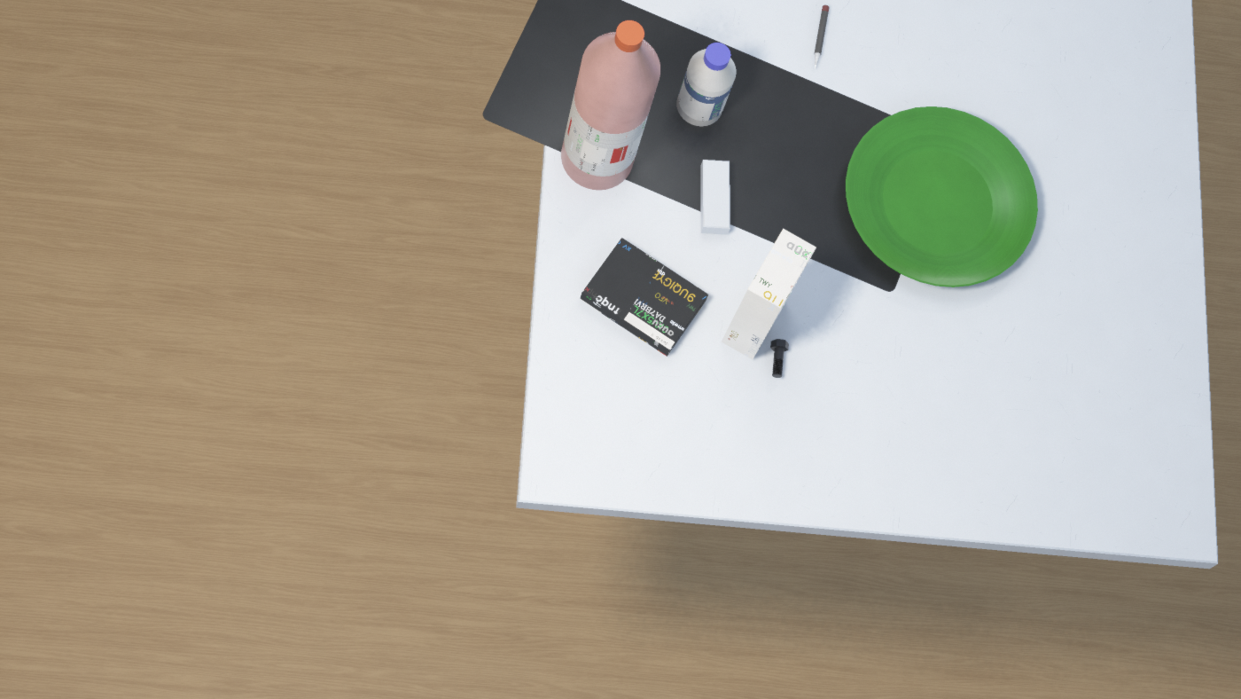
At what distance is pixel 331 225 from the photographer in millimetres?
3352

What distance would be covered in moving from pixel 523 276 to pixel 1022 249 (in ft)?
3.636

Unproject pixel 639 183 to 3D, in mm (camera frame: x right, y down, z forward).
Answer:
(23, -200, 2456)

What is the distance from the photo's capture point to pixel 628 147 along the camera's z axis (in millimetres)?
2350

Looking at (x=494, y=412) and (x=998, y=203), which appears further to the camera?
(x=494, y=412)

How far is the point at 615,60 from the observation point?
7.199ft

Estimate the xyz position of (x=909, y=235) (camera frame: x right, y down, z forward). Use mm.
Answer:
(351, -138, 2473)

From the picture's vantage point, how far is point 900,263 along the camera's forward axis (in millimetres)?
2442

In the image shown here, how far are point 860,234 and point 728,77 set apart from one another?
0.247 m

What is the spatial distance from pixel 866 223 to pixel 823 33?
0.263 meters

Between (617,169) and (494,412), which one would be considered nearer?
(617,169)

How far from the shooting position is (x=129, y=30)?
3425mm

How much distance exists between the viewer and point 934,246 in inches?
97.32

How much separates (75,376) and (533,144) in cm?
84.4

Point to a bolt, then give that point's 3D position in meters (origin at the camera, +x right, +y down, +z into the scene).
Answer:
[778, 356], at (0.185, 0.008, 2.386)

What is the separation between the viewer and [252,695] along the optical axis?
3.080 meters

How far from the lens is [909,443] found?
2386 mm

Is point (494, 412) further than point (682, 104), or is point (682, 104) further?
point (494, 412)

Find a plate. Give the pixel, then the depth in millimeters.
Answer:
(941,196), 2496 millimeters
